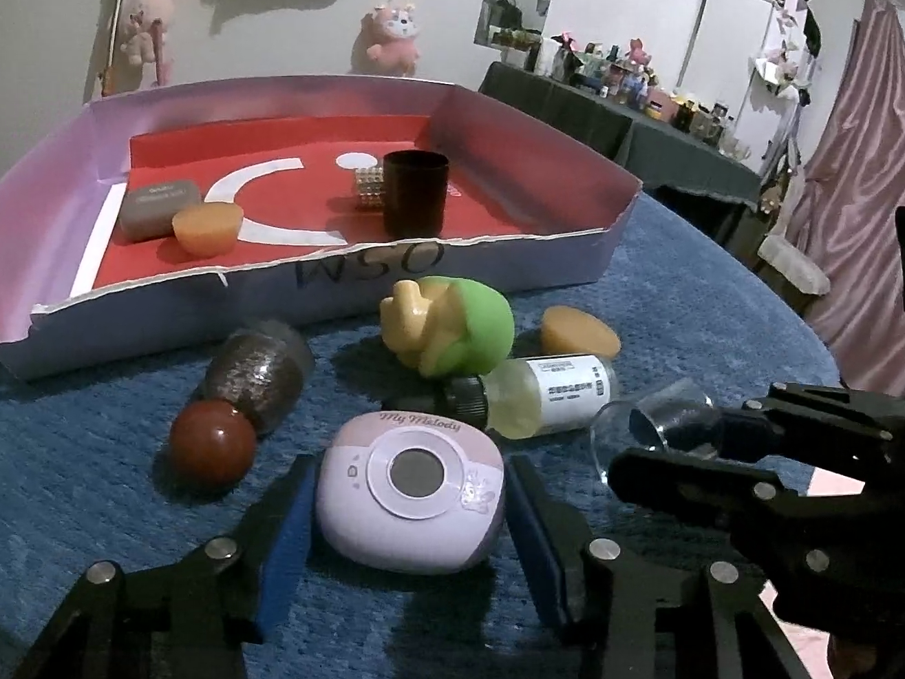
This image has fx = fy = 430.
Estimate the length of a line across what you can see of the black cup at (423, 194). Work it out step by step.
True span ≈ 3.4 cm
Edge pixels: (382, 194), (446, 194)
Span in the image = 446 − 382 = 64 px
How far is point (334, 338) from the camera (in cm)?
17.0
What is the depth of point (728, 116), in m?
1.283
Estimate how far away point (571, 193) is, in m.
0.244
